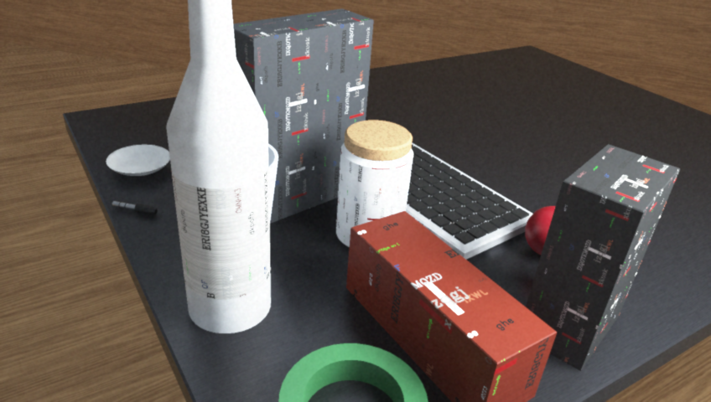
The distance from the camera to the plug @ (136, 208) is 0.653 meters.
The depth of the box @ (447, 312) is 0.440 meters.
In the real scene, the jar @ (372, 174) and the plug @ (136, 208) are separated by 0.285 meters, point to point.
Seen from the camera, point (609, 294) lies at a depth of 0.450 meters.
